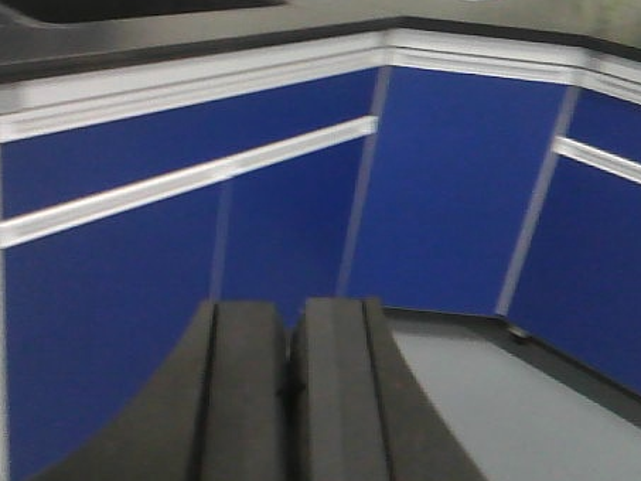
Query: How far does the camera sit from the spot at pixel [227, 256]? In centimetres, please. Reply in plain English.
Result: 121.1 cm from the camera.
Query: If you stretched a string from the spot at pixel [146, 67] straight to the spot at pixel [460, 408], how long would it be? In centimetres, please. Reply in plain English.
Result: Close to 99.6 cm.
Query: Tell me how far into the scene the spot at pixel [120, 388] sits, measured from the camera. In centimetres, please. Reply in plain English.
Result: 113.5 cm or so.
